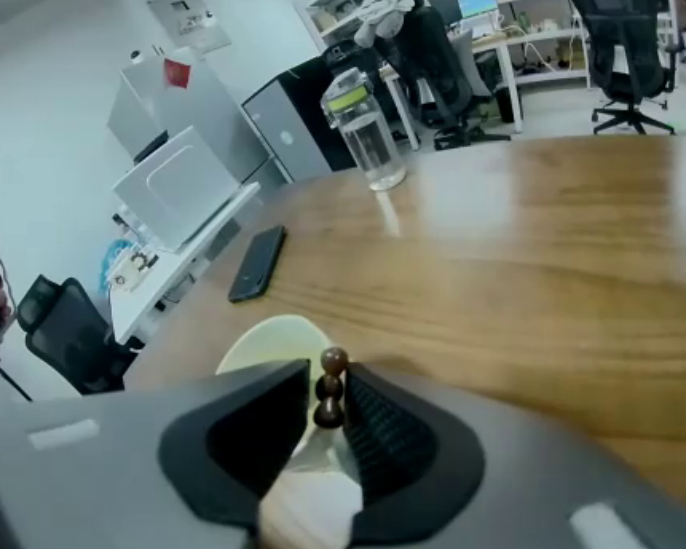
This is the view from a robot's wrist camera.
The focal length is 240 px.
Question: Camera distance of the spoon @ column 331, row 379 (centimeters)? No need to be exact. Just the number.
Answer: 11

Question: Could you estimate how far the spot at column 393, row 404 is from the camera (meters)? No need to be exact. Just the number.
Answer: 0.07

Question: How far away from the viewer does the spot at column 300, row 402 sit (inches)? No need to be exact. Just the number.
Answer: 4

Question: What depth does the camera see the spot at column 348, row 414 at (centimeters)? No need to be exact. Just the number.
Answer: 10

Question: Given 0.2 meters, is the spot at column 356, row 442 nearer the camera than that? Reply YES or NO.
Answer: YES

